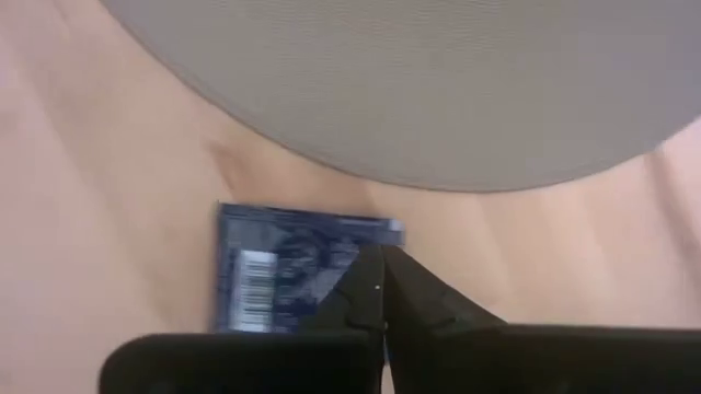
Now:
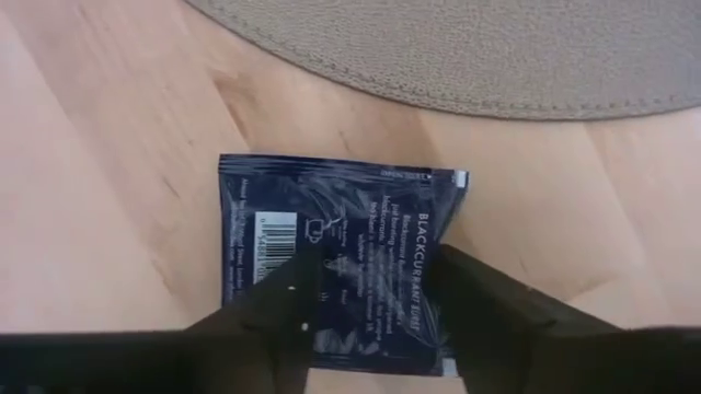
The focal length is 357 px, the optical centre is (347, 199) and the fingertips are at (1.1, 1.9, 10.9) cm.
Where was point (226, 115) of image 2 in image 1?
[220, 172]
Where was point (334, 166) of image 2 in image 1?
[306, 214]
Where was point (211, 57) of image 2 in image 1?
[211, 131]
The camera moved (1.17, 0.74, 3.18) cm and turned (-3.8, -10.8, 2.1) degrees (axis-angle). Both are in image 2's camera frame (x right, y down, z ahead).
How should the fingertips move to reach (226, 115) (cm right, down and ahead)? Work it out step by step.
In image 1: (220, 172)
Lens distortion: small
With the camera's turn undone = (220, 172) rotated by (3.8, 10.8, -2.1) degrees = (290, 153)
Disparity in x = 290 - 226 = 64 px
Pixels from centre = 290 - 347 = -57 px
Depth = (focal length · move right - pixels from centre · move ahead) / disparity = (357 · 1.17 - (-57) · 3.18) / 64 = (417.69 - (-181.26)) / 64 = 598.95 / 64 = 9.4 cm
Right of the camera = (x - centre x) · depth / focal length = (226 - 347) · 9.4 / 357 = -3.2 cm
Down from the camera = (y - centre y) · depth / focal length = (115 - 199) · 9.4 / 357 = -2.2 cm
From the fingertips = (right, down, depth) - fingertips = (-3.2, -2.2, 9.4) - (1.1, 1.9, 10.9) = (-4.3, -4.1, -1.5) cm
Between the fingers? no
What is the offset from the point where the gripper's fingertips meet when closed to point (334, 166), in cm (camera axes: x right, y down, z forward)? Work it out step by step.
In image 1: (306, 214)
Lens distortion: small
With the camera's turn undone = (306, 214) rotated by (3.8, 10.8, -2.1) degrees = (374, 190)
Disparity in x = 374 - 334 = 40 px
Pixels from centre = 374 - 347 = 27 px
Depth = (focal length · move right - pixels from centre · move ahead) / disparity = (357 · 1.17 - 27 · 3.18) / 40 = (417.69 - 85.86) / 40 = 331.83 / 40 = 8.3 cm
Right of the camera = (x - centre x) · depth / focal length = (334 - 347) · 8.3 / 357 = -0.3 cm
Down from the camera = (y - centre y) · depth / focal length = (166 - 199) · 8.3 / 357 = -0.8 cm
From the fingertips = (right, down, depth) - fingertips = (-0.3, -0.8, 8.3) - (1.1, 1.9, 10.9) = (-1.4, -2.7, -2.6) cm
Between the fingers? no
